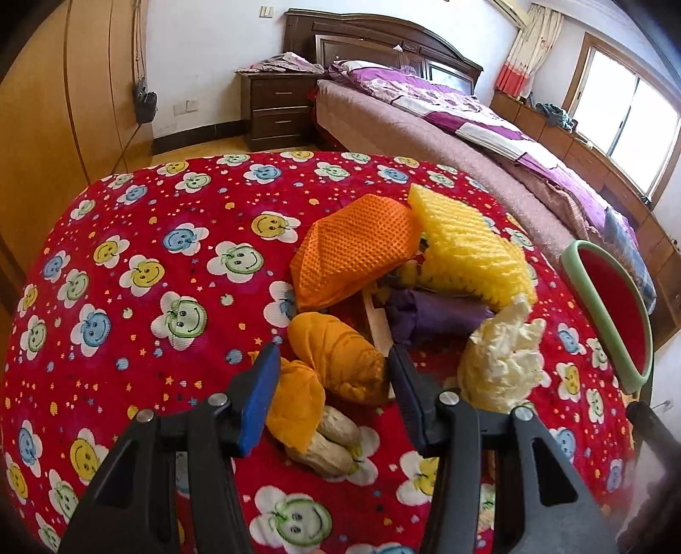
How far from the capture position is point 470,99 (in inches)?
65.30

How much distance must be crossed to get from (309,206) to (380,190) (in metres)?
0.082

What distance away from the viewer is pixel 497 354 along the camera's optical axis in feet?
0.319

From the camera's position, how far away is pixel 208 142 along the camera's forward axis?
1477 mm

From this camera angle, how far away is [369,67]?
3.855 feet

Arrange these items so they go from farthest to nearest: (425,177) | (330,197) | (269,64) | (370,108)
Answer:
(269,64)
(370,108)
(425,177)
(330,197)

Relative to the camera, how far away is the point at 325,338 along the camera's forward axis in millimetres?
119

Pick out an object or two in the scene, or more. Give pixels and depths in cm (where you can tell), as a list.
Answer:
- red bucket (613, 315)
- yellow foam netting (468, 260): 11.5 cm
- purple wad (430, 315): 13.3 cm
- orange wrapper (297, 404): 10.3 cm

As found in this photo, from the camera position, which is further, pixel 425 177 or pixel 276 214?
pixel 425 177

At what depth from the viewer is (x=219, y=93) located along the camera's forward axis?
4.146ft

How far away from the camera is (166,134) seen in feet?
4.203

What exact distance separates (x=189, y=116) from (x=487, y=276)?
1920mm

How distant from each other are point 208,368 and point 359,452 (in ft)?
0.288

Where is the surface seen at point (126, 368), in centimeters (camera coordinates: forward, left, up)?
(10.7, 12.1, -5.0)

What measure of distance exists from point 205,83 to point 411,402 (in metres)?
1.911

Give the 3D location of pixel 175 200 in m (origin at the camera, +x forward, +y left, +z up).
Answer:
(0.203, 0.152, 0.076)

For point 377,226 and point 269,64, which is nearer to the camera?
point 377,226

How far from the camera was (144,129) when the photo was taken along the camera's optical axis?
0.999 m
